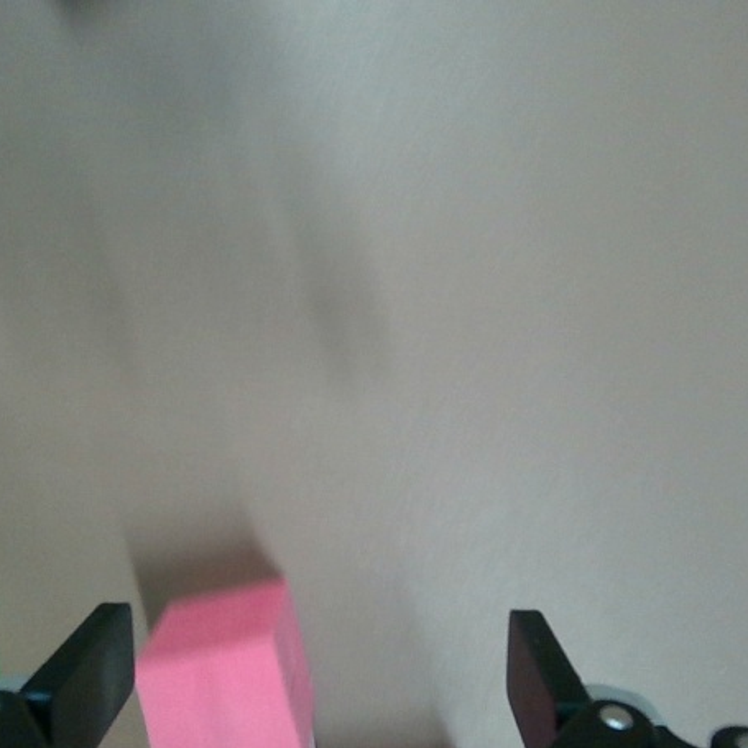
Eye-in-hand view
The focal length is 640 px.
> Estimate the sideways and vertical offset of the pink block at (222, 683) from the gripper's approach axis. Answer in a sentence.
In gripper coordinates, pointing the fingers straight at the pink block at (222, 683) calls for a shift of 4.4 centimeters to the left and 5.5 centimeters down.
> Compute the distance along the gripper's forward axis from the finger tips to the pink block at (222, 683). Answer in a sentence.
Along the tool axis, the pink block at (222, 683) sits beyond the tool tip by 8.0 centimeters.
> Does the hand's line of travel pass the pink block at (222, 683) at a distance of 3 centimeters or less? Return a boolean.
false
